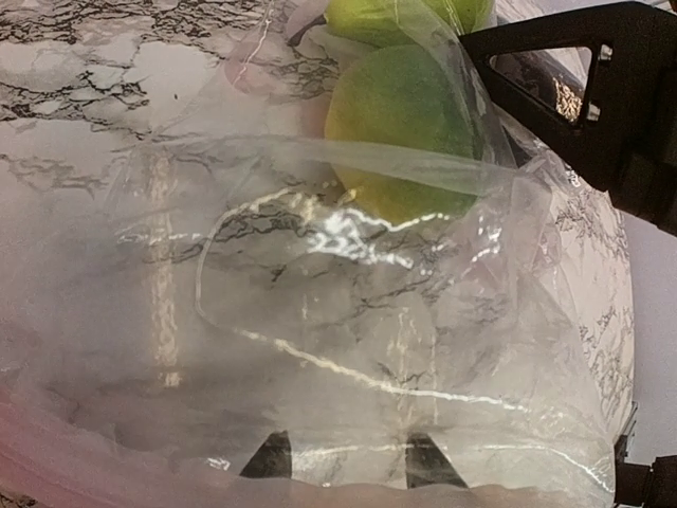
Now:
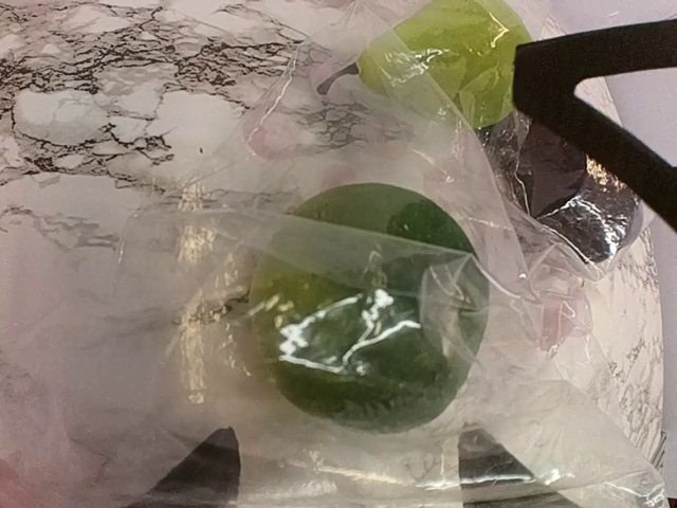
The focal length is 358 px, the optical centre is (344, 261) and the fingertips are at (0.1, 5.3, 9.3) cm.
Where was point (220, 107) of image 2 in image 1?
[195, 57]
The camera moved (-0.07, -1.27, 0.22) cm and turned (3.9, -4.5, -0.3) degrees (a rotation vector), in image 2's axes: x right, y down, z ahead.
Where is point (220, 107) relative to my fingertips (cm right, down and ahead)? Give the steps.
In image 1: (195, 57)
Lens distortion: too large to triangulate
Estimated depth ≈ 12.4 cm
Right of the camera ≈ -4.8 cm
Down from the camera ≈ -6.0 cm
From the fingertips = (right, down, depth) − fingertips = (-4.8, -6.0, 12.4) − (0.1, 5.3, 9.3) = (-4.9, -11.3, 3.1) cm
Between the fingers? no
